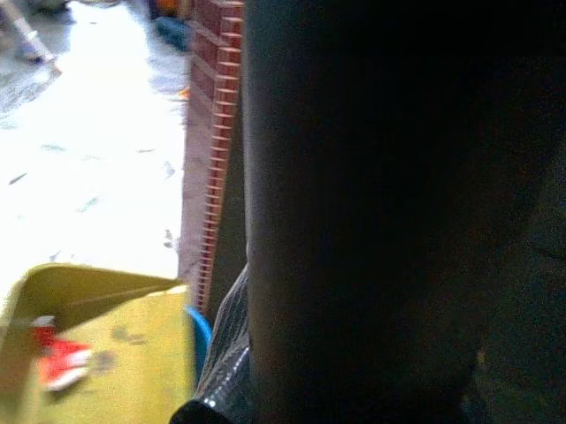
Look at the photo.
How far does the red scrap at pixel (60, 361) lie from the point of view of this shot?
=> 0.54 m
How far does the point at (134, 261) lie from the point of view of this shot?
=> 1.03 m
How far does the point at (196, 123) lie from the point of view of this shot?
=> 0.60 m
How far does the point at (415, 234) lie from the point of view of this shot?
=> 0.06 m
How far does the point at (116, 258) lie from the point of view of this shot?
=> 1.03 m
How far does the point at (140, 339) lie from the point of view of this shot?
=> 0.58 m
